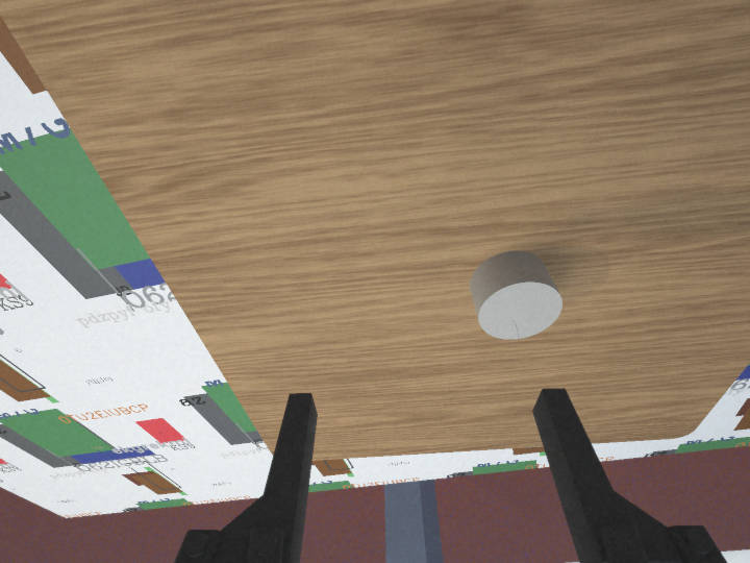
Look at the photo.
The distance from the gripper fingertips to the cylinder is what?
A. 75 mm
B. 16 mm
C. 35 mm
A.
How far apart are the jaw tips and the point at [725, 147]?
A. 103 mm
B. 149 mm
B.
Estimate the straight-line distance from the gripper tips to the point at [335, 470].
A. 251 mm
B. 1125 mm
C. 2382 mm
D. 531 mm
A.
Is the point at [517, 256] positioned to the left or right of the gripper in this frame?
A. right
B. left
A.
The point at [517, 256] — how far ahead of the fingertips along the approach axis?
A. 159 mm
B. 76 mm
B.
